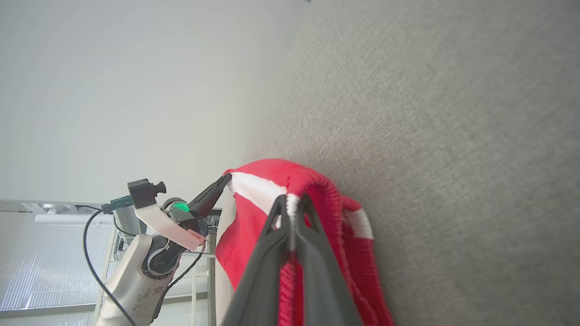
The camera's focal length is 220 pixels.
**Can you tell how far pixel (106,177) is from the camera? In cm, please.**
I'd estimate 81.2 centimeters.

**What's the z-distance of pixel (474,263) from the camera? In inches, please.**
Looks like 3.3 inches.

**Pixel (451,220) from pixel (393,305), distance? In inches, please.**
That's roughly 2.2 inches.

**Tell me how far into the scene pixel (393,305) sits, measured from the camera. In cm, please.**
Roughly 11.3 centimeters from the viewpoint.

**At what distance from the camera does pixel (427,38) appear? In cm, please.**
About 11.4 centimeters.

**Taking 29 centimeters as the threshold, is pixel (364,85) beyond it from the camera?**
No.

